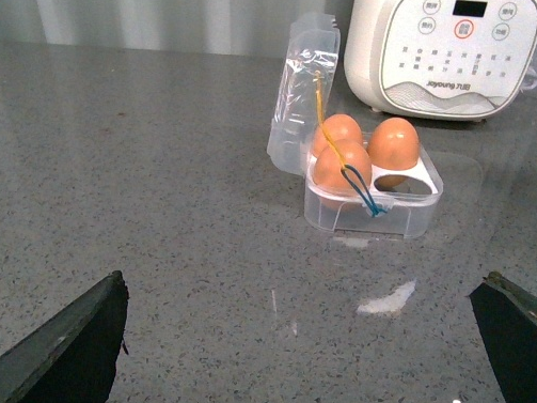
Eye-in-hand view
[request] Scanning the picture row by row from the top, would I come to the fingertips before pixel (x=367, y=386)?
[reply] Yes.
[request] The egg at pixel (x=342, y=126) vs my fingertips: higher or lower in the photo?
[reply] Higher.
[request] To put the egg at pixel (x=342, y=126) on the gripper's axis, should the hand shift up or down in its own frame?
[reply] Down.
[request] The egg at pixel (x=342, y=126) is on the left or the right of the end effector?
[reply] Right.
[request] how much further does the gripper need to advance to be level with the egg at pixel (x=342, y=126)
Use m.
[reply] About 0.238 m.
